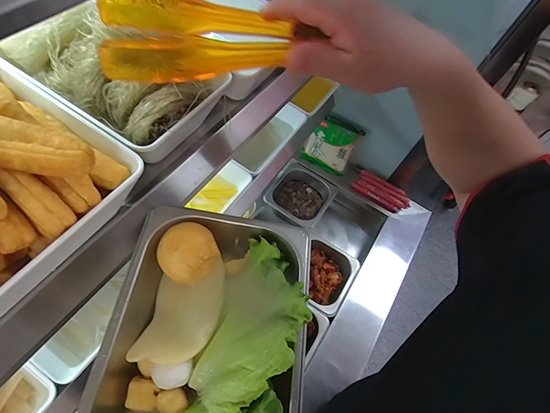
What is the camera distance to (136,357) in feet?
0.933

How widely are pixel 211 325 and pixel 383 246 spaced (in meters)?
0.723

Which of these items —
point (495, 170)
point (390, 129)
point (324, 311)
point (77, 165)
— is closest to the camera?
point (77, 165)

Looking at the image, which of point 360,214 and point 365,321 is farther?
point 360,214

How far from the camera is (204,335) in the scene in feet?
1.007

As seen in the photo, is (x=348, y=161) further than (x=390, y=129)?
Yes

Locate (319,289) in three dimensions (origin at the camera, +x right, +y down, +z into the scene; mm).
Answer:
(114, 213, 839)

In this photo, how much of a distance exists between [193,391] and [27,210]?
0.658 ft

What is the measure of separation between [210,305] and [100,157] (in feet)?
0.569

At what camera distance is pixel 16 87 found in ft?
1.049

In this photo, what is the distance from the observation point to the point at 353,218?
3.396 feet

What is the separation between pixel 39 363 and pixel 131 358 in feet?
0.671

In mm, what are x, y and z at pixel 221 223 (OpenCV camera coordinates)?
(-57, 18, 353)

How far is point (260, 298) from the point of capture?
0.322m

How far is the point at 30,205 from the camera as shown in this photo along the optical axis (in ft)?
0.778

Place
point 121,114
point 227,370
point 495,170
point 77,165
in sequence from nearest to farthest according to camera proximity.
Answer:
point 77,165 < point 227,370 < point 121,114 < point 495,170

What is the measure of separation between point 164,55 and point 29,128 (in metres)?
0.112

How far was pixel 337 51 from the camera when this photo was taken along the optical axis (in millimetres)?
268

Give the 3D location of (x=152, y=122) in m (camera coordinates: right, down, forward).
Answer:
(-0.118, -0.081, 0.314)

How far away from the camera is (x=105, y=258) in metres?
0.638

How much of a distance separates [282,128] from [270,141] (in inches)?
1.59

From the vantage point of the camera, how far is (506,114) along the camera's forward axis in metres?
0.349

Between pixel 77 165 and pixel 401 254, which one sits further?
pixel 401 254
